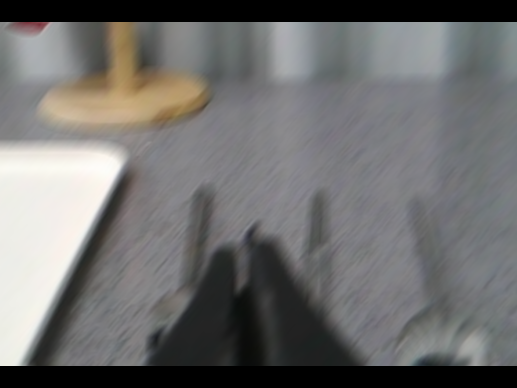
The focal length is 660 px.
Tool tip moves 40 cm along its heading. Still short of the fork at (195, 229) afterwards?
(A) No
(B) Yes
A
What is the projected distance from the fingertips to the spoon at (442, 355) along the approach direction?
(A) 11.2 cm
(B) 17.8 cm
A
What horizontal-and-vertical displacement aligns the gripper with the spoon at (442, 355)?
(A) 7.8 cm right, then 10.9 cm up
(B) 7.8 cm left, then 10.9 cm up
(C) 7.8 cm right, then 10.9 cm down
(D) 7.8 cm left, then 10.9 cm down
C
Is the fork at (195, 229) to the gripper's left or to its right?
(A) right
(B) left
B
